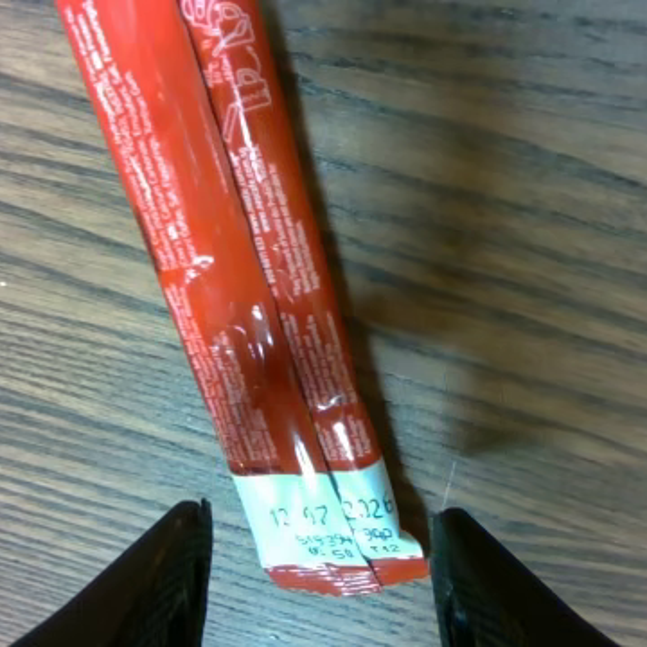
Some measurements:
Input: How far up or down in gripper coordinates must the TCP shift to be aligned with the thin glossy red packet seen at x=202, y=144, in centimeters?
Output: 5.9 centimeters up.
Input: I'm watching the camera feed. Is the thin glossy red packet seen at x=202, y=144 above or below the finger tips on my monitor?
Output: Above.
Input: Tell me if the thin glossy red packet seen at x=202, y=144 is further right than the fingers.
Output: No.
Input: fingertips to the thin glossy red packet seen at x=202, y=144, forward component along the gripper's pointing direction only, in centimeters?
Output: About 1.6 centimeters.
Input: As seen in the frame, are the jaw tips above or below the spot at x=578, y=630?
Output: Above.
